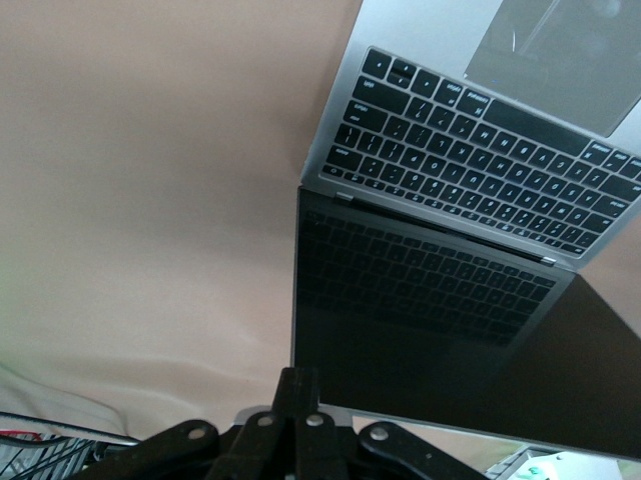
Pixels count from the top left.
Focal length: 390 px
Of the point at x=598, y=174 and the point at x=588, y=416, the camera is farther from the point at x=598, y=174.
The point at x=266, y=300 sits forty-one centimetres from the camera.
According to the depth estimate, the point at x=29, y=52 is twenty-six centimetres from the camera.
